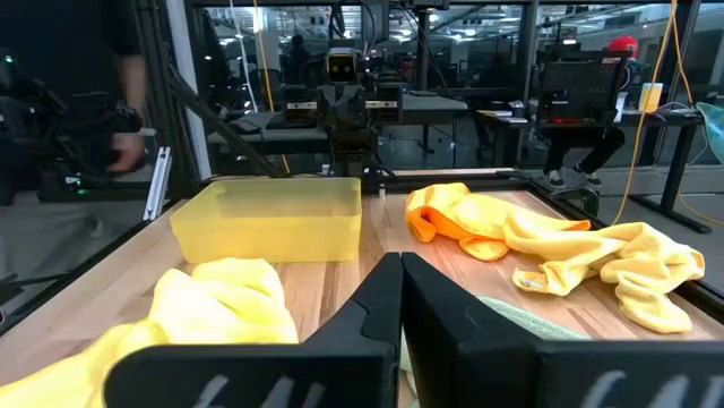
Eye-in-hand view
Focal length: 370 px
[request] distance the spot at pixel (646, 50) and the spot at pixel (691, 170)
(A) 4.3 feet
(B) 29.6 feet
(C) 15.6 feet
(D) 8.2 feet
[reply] (A) 4.3 feet
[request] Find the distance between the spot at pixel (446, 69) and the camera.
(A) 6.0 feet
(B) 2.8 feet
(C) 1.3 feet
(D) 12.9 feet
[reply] (D) 12.9 feet
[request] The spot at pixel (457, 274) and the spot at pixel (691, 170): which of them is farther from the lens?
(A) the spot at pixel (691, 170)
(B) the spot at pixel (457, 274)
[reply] (A) the spot at pixel (691, 170)
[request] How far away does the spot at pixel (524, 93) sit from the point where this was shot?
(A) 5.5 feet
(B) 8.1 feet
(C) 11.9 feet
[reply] (C) 11.9 feet
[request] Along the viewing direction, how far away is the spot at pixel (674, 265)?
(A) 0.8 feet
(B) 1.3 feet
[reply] (B) 1.3 feet
